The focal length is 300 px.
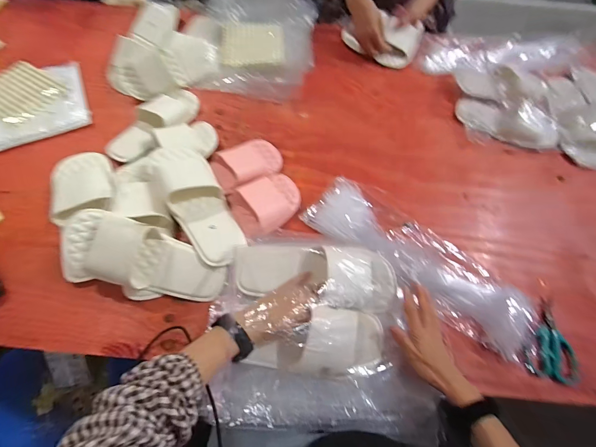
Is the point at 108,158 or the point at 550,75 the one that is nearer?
the point at 108,158

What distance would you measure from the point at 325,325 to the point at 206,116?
55.1cm

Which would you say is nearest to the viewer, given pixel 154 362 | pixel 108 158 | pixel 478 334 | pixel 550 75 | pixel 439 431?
pixel 154 362

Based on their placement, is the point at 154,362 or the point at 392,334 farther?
the point at 392,334

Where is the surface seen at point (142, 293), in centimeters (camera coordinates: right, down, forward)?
(-27.7, 12.6, 54.4)

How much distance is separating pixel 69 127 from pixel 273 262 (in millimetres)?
570

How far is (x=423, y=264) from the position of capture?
1.871ft

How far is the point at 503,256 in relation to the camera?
63.6 centimetres

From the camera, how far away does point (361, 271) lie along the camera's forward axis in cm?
52.5

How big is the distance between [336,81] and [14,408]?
3.689 feet

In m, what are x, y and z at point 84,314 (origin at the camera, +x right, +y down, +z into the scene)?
(-0.378, 0.162, 0.541)

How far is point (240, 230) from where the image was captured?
23.15 inches

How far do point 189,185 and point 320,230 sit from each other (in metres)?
0.272

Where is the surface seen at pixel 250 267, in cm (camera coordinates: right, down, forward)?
(-8.6, 7.8, 54.6)

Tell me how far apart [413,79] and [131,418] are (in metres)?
0.893

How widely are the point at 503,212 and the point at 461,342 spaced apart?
31.6 cm

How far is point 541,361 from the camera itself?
523 millimetres

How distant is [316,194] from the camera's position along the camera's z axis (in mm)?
640

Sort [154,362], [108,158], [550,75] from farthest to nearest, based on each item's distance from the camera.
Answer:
[550,75] > [108,158] > [154,362]

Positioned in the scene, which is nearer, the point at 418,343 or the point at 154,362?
the point at 154,362

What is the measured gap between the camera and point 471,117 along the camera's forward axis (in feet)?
2.446

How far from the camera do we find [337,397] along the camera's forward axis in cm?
47.7

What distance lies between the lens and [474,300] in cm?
55.9
